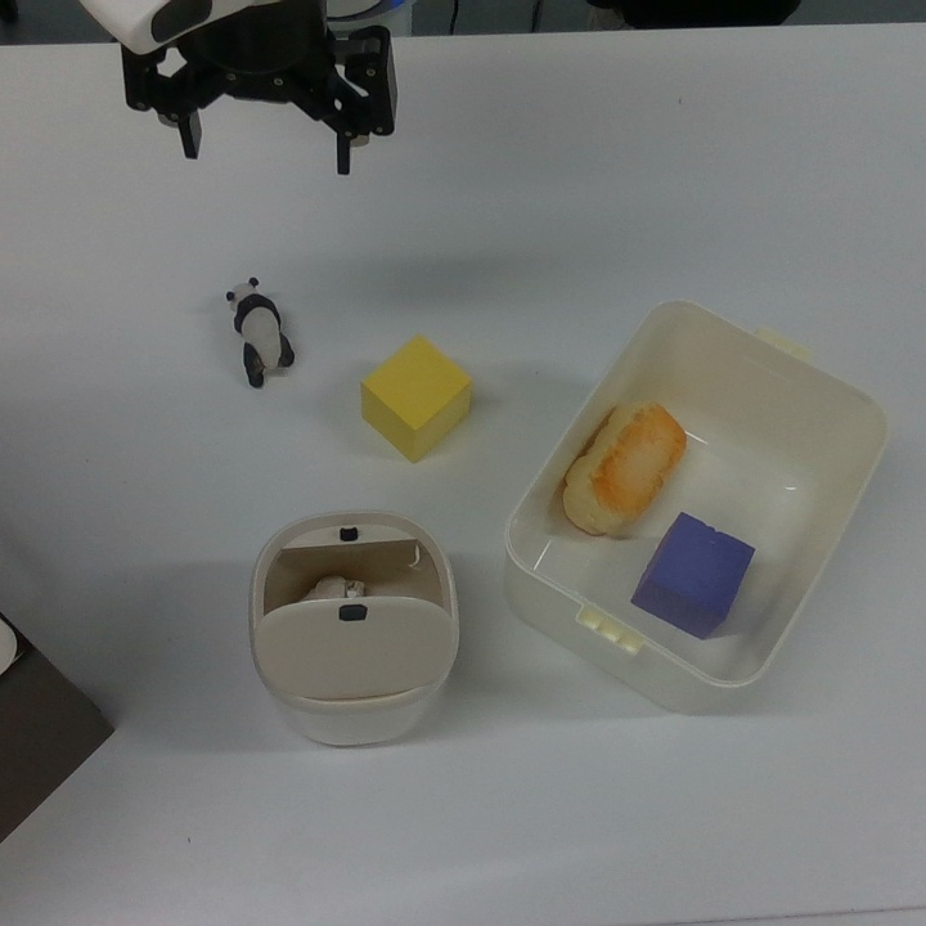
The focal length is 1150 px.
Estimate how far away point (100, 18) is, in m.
0.506
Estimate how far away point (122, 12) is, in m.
0.498
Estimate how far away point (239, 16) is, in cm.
54.7
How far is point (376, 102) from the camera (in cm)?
63.6
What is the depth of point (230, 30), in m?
0.558
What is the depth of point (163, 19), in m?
0.508
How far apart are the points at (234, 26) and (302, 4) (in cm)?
3.5
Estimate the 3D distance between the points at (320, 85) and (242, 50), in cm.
8.7
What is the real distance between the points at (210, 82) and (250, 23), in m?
0.078
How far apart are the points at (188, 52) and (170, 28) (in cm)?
10.1
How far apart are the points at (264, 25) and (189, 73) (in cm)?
10.6
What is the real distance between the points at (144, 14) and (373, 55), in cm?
14.8
